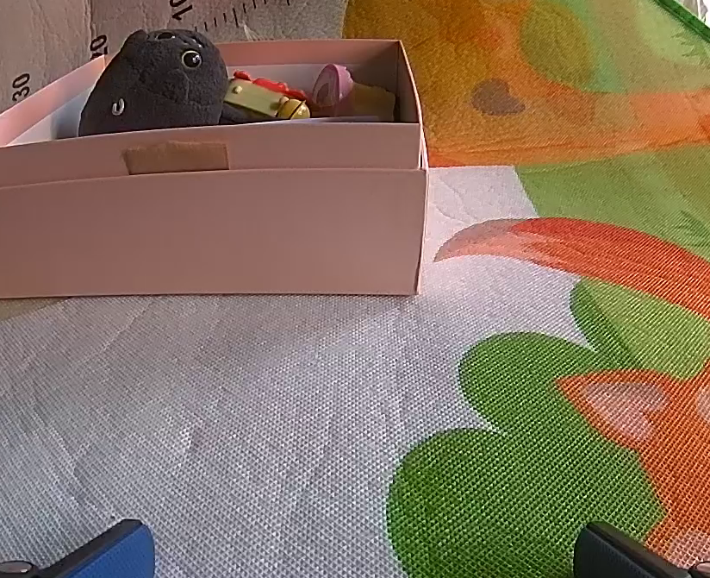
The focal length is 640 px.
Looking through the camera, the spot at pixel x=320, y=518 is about 157 mm away.
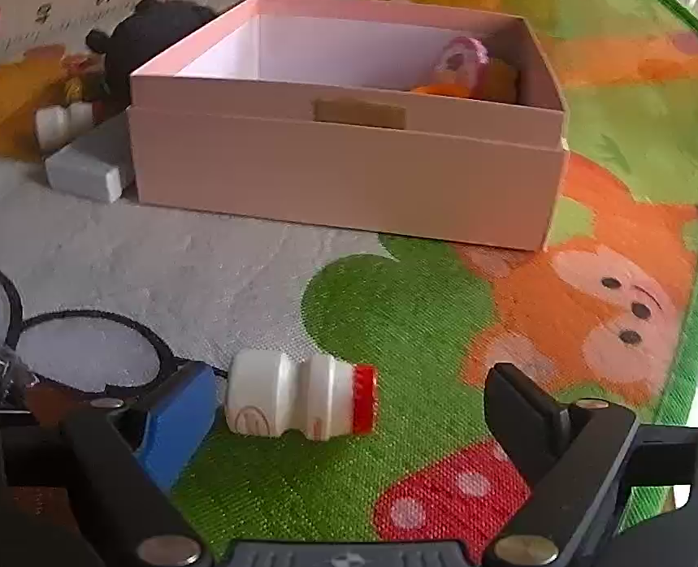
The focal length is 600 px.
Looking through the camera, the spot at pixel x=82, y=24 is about 612 mm away.
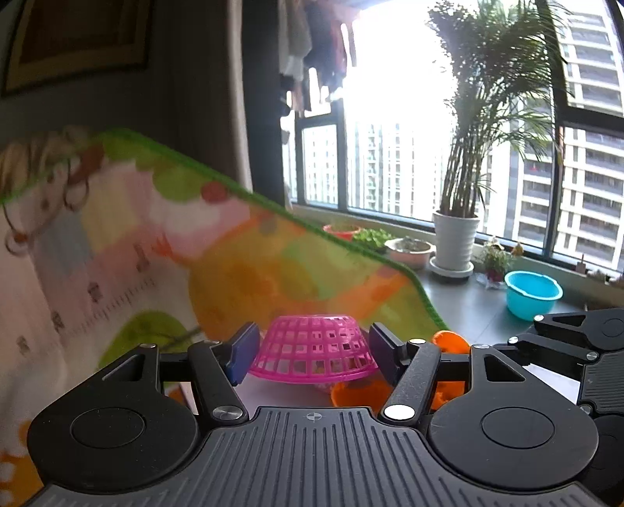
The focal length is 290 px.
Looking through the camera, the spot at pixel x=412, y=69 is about 1911 mm away.
